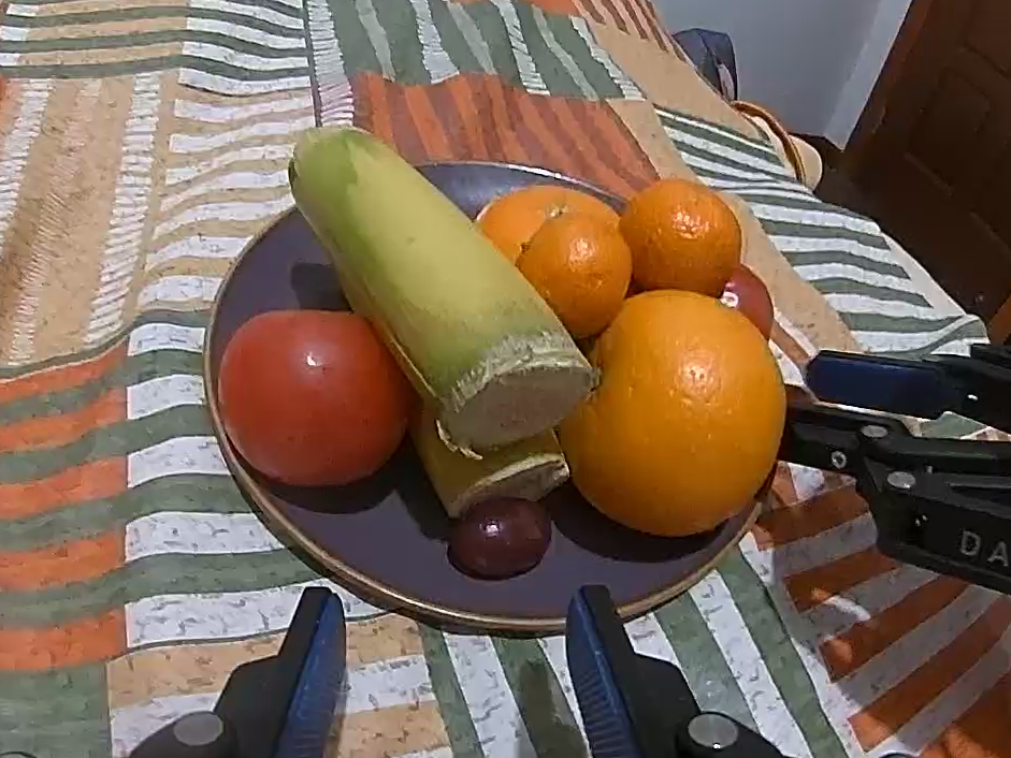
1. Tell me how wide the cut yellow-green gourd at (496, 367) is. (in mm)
Approx. 34 mm
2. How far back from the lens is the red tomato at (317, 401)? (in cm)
Approx. 15.4 cm
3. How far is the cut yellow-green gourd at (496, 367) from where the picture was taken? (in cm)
Approx. 13.2 cm
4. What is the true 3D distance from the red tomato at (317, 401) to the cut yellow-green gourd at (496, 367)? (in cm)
Approx. 4.7 cm
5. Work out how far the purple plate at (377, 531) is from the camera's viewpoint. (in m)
Approx. 0.176 m
